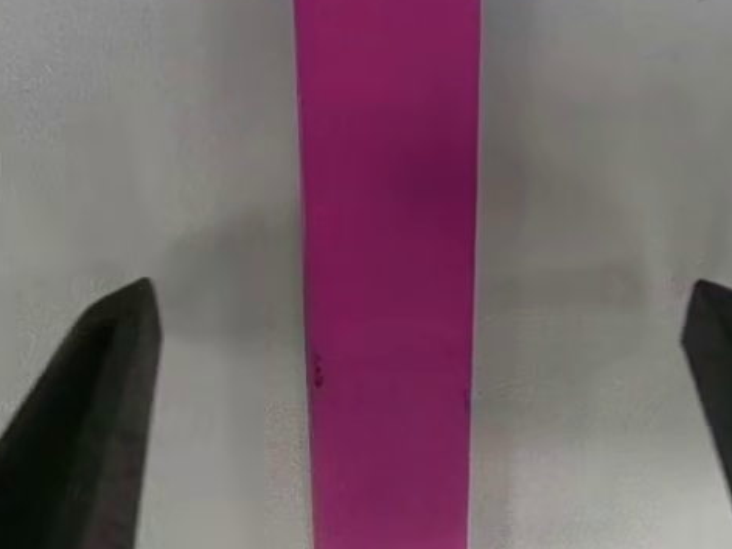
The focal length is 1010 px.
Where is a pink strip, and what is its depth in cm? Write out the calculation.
Location: (387, 316)
Edges: (305, 297), (474, 297)
Apparent size = 474 - 305 = 169 px
True size ≈ 2.0 cm
Depth = focal length · true size / apparent size = 1010 · 2.0 / 169 = 12.0 cm
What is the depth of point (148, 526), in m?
0.142
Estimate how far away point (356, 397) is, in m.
0.124
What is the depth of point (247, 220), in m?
0.125
